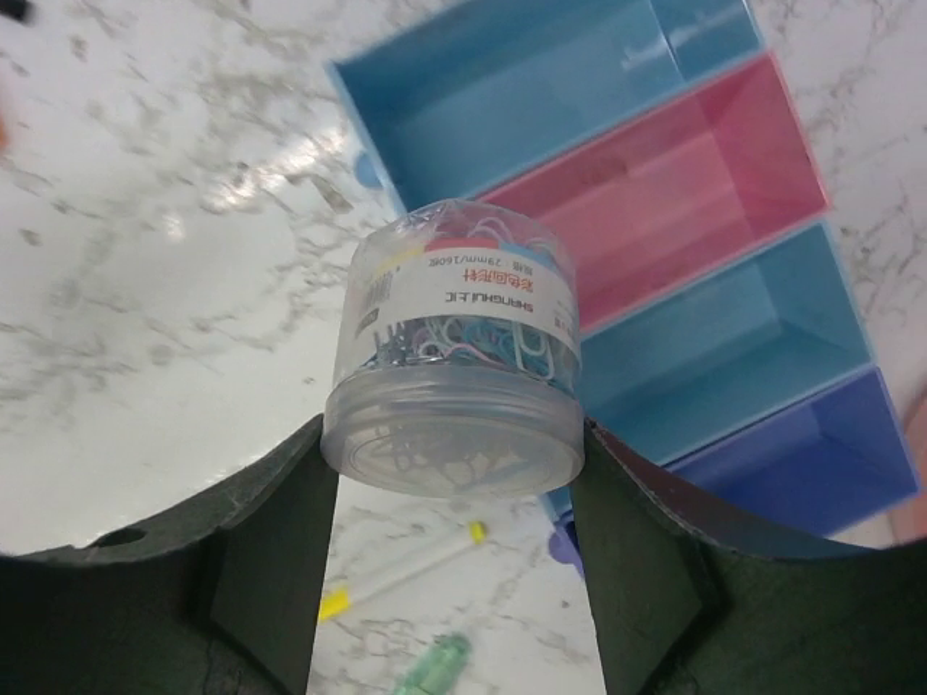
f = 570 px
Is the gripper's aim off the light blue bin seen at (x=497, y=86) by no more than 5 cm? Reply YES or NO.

YES

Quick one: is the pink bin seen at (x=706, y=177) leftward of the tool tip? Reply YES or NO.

NO

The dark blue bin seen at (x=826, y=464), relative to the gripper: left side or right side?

right

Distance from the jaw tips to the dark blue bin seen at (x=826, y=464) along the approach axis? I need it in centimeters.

7

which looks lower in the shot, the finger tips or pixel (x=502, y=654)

pixel (x=502, y=654)

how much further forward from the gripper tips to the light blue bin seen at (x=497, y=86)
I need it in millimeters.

217

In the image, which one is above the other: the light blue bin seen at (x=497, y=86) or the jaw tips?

the light blue bin seen at (x=497, y=86)

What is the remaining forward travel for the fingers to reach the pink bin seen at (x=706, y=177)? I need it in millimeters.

188

